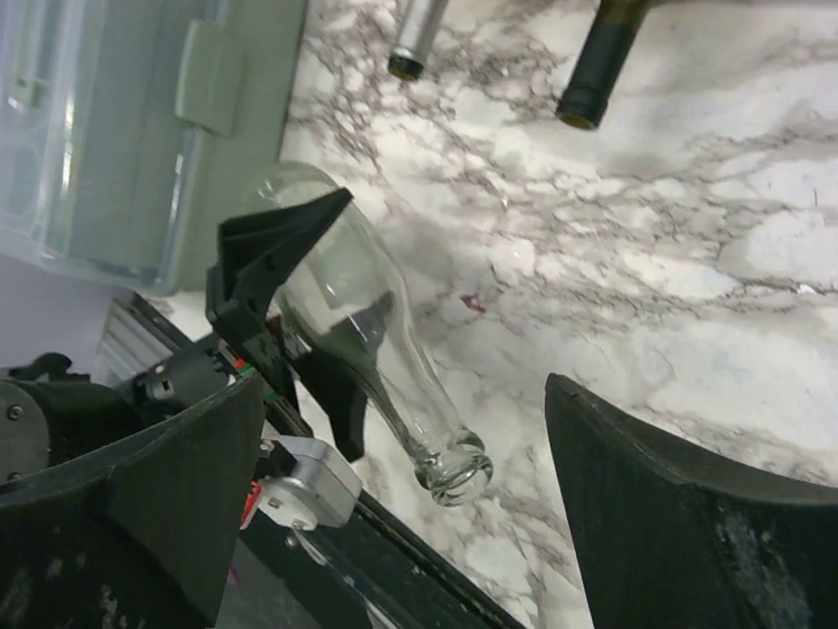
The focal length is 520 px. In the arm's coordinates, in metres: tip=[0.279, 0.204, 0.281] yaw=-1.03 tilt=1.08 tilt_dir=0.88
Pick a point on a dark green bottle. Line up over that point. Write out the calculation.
Dark green bottle: pixel (583, 104)
Spot straight below the gripper: (616, 377)
Offset right in the picture ≈ 0.013 m, ignoring height (the point only appears left of the landing spot because of the viewpoint)
Offset up in the picture ≈ 0.163 m
Picture right, in the arm's axes = (cos(yaw), sin(yaw)) = (cos(-1.03), sin(-1.03)) = (0.515, -0.857)
Picture up, in the arm's axes = (-sin(yaw), cos(yaw)) = (0.857, 0.515)
Move = offset right · picture right + offset up · picture up = 0.013 · (0.515, -0.857) + 0.163 · (0.857, 0.515) = (0.146, 0.073) m
Target = tip + move = (0.279, 0.204) + (0.146, 0.073) = (0.425, 0.277) m
Length of the move = √(0.146² + 0.073²) = 0.163 m
Already lined up (within 0.02 m)? 0.163 ≥ 0.02, so no
